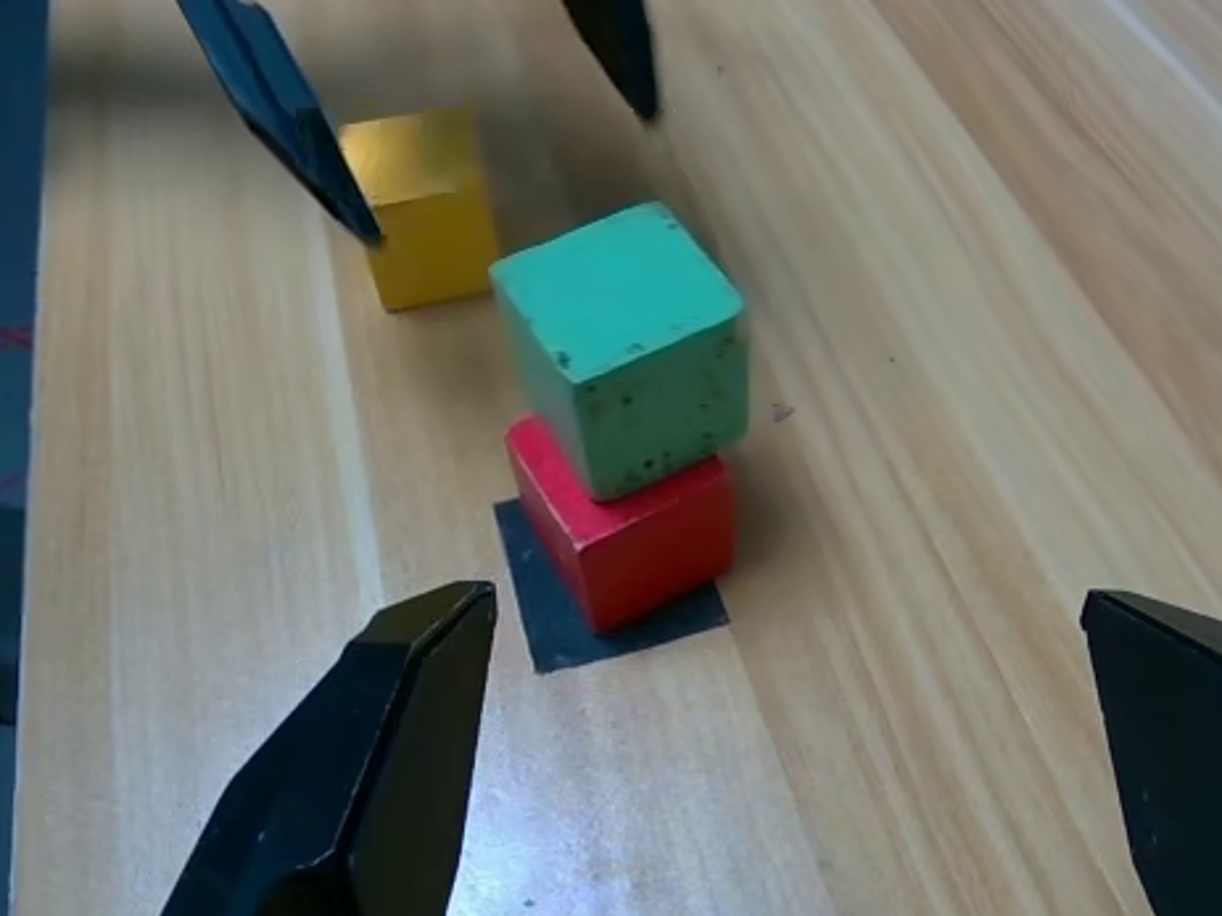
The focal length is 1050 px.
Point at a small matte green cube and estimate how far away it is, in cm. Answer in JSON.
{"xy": [621, 315], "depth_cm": 20.9}
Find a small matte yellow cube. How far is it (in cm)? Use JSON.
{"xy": [415, 164], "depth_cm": 30.2}
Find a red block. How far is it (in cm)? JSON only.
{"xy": [632, 553], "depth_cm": 23.7}
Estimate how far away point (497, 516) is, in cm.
28.0
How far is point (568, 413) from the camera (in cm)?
21.1
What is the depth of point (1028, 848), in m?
0.223
